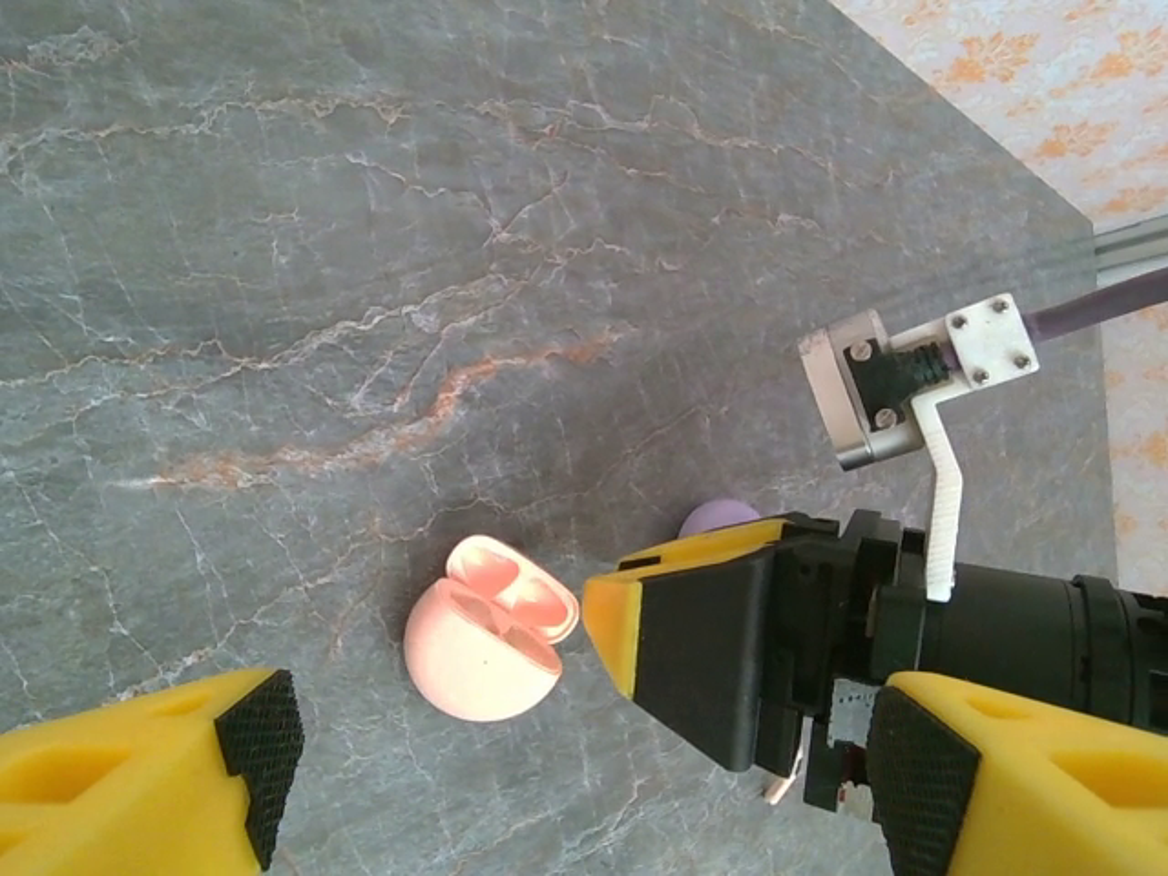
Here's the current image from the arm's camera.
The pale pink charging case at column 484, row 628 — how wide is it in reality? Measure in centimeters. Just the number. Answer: 4.8
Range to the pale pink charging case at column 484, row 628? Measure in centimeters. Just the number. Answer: 21.1
